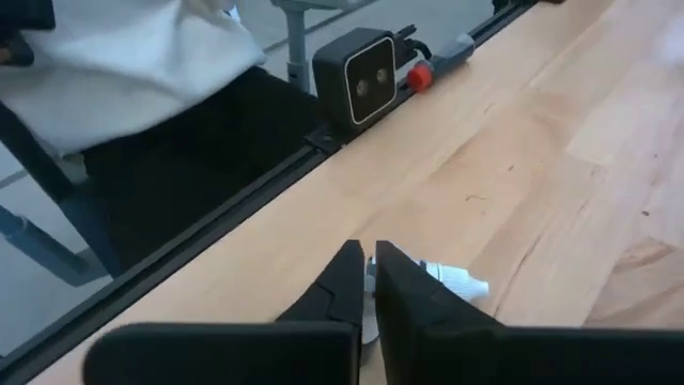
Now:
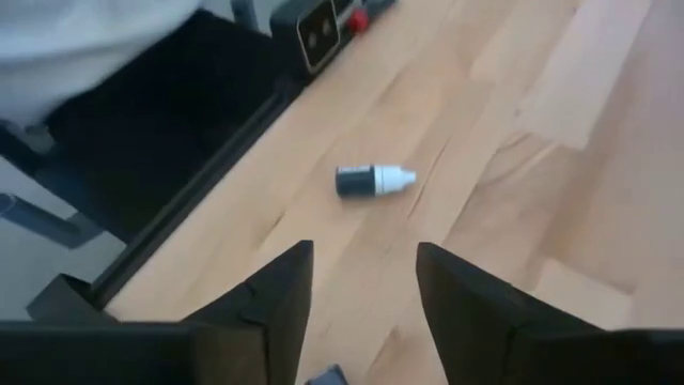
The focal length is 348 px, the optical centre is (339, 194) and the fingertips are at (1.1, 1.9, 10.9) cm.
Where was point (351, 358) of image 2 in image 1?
out of view
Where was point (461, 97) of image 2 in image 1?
[555, 181]
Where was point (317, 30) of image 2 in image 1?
[370, 78]
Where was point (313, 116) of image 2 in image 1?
[349, 179]
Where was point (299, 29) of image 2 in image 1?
[347, 70]
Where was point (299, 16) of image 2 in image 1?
[349, 54]
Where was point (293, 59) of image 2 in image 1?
[335, 107]
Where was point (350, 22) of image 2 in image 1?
[410, 78]
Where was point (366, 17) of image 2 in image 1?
[429, 75]
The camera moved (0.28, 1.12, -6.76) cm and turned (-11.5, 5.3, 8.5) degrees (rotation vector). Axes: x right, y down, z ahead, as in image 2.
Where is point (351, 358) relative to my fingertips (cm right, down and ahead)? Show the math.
Same point in image 1: out of view, so can't triangulate
Depth by eye ~ 17.7 cm
Right of the camera = (x - centre x) * depth / focal length = (351 - 339) * 17.7 / 348 = 0.6 cm
Down from the camera = (y - centre y) * depth / focal length = (358 - 194) * 17.7 / 348 = 8.3 cm
From the fingertips = (right, down, depth) - fingertips = (0.6, 8.3, 17.7) - (1.1, 1.9, 10.9) = (-0.5, 6.4, 6.8) cm
Between the fingers? no
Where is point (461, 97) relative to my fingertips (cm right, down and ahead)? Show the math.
Same point in image 1: (555, 181)
Lens distortion: small
Without the rotation = (555, 181) rotated by (11.5, -5.3, -8.5) degrees = (510, 83)
Shift in x = 510 - 461 = 49 px
Pixels from centre = 510 - 339 = 171 px
Depth = (focal length * move right - pixels from centre * move ahead) / shift = (348 * 0.28 - 171 * (-6.76)) / 49 = (97.44 - (-1155.96)) / 49 = 1253.4 / 49 = 25.6 cm
Right of the camera = (x - centre x) * depth / focal length = (461 - 339) * 25.6 / 348 = 9.0 cm
Down from the camera = (y - centre y) * depth / focal length = (97 - 194) * 25.6 / 348 = -7.1 cm
From the fingertips = (right, down, depth) - fingertips = (9.0, -7.1, 25.6) - (1.1, 1.9, 10.9) = (7.9, -9.0, 14.7) cm
Between the fingers? no
